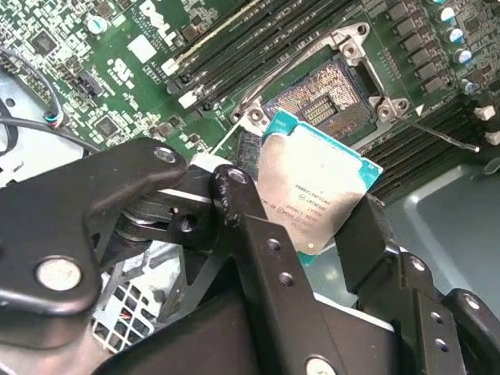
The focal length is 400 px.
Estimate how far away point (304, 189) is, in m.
0.145
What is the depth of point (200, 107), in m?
0.245
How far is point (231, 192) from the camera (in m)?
0.104
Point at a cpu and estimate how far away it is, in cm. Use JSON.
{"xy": [316, 192], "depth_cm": 14.5}
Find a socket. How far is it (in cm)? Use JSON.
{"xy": [326, 98], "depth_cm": 25.9}
